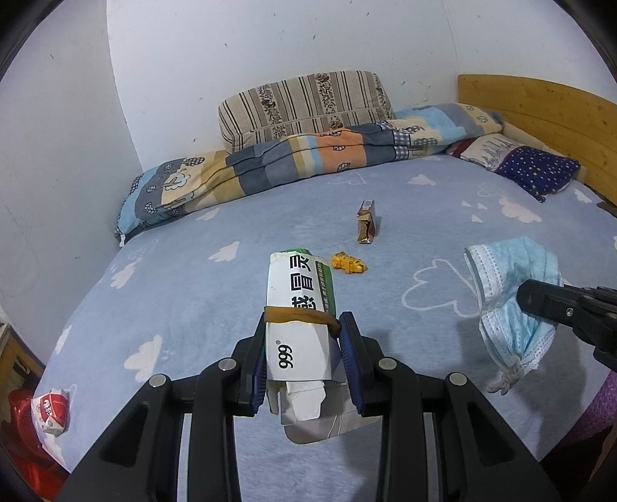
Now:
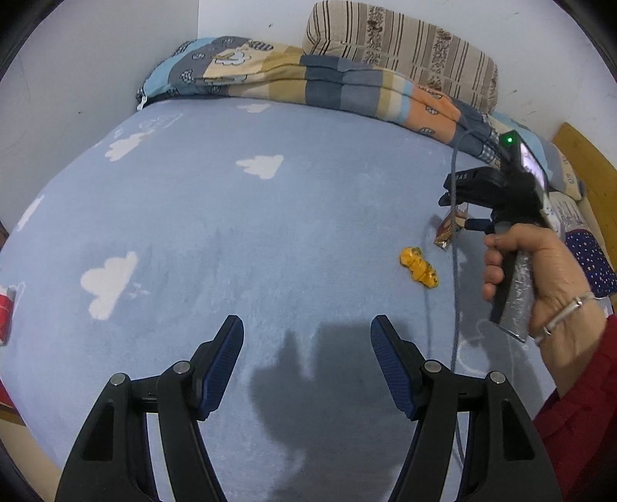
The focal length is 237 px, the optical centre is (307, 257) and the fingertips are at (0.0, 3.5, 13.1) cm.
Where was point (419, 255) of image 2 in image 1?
[343, 255]
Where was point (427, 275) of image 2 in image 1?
[352, 264]
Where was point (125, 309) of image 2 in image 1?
[161, 367]
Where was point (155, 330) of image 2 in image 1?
[184, 369]
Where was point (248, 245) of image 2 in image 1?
[229, 301]
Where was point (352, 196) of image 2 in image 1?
[291, 244]
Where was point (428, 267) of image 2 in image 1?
[350, 259]
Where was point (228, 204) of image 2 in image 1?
[210, 284]
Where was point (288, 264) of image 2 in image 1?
[256, 300]
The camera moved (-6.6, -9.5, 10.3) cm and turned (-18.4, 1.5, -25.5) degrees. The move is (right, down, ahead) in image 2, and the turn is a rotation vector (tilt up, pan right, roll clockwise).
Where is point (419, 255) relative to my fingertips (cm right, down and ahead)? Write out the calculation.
Match in image 1: (343, 255)
Lens distortion: too large to triangulate
Depth ≈ 26.8 cm
Right of the camera ≈ 13.7 cm
Down from the camera ≈ -0.3 cm
Offset = (right, down, depth) - fingertips = (13.7, -0.3, 26.8) - (0.0, 3.5, 13.1) = (13.7, -3.8, 13.7) cm
Between the fingers? no
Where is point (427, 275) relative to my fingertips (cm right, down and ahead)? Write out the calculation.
Match in image 1: (352, 264)
Lens distortion: too large to triangulate
Depth ≈ 25.7 cm
Right of the camera ≈ 14.3 cm
Down from the camera ≈ 2.2 cm
Offset = (right, down, depth) - fingertips = (14.3, 2.2, 25.7) - (0.0, 3.5, 13.1) = (14.3, -1.3, 12.6) cm
Between the fingers? no
